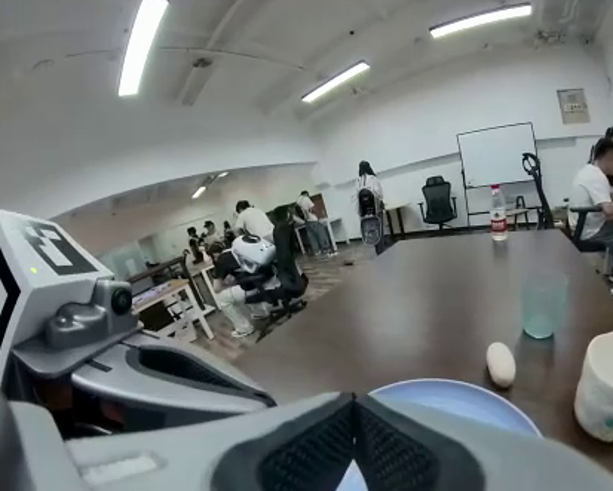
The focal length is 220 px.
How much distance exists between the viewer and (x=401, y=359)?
33.1 centimetres

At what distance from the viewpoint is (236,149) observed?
13.402 feet

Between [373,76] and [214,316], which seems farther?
[373,76]

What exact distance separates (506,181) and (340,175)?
3.348m

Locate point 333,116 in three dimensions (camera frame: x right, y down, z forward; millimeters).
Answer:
(516, -2944, 4899)

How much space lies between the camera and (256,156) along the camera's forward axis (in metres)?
4.338

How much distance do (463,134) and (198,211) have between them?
5.810 metres

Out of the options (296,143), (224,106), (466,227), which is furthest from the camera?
(296,143)

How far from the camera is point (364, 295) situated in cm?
64.3

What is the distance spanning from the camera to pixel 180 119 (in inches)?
133.93

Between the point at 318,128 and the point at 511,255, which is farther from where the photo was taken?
the point at 318,128

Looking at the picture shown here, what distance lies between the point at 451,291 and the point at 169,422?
59.4cm

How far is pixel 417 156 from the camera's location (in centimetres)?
384.7

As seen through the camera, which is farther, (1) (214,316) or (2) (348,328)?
(1) (214,316)

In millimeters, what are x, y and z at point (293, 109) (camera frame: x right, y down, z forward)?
(-365, -2989, 4763)

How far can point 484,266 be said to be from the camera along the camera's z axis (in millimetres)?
553

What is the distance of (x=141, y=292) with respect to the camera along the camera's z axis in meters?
2.656

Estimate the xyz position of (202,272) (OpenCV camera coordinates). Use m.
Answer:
(-1.664, 0.386, 3.532)

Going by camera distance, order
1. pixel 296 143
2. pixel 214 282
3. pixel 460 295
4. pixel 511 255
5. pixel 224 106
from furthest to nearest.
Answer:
pixel 296 143, pixel 224 106, pixel 214 282, pixel 511 255, pixel 460 295

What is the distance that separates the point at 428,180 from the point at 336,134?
2.336 metres

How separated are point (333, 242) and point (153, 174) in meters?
3.709

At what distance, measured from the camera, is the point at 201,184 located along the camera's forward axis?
556.1cm

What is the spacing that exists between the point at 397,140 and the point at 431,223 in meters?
1.797
